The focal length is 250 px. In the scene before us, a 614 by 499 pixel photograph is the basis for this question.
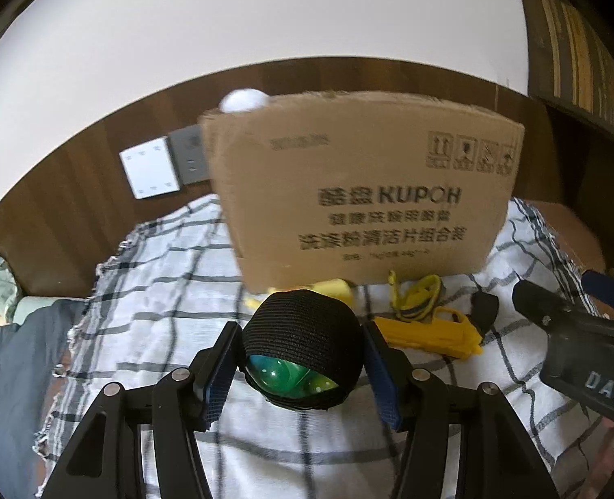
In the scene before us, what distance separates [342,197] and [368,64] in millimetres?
233

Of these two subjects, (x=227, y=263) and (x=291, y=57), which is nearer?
(x=227, y=263)

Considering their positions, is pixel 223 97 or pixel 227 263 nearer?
pixel 227 263

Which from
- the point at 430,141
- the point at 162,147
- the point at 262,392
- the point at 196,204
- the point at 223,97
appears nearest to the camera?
the point at 262,392

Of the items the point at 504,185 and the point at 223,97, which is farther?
the point at 223,97

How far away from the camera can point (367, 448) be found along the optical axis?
0.373 ft

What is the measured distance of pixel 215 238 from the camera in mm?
288

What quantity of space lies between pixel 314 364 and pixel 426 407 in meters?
0.044

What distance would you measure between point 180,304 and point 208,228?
12.5 centimetres

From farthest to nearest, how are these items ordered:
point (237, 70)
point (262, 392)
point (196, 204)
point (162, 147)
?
1. point (196, 204)
2. point (162, 147)
3. point (237, 70)
4. point (262, 392)

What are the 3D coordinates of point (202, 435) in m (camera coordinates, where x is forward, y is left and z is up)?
(0.122, 0.069, -0.124)

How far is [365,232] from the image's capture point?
17.7cm

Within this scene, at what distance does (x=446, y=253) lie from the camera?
192 mm

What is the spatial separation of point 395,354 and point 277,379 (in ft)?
0.153

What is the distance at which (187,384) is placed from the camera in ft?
0.213

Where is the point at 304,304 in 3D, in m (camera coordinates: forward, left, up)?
(0.105, 0.001, -0.024)

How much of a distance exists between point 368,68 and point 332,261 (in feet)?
0.849

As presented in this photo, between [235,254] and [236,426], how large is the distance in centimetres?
12.6

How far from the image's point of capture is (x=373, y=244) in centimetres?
18.3

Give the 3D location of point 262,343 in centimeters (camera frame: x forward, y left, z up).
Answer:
(9.4, 1.8, -3.7)

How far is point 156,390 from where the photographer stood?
0.192 ft

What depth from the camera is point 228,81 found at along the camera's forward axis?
0.260 metres

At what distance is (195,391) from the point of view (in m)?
0.064
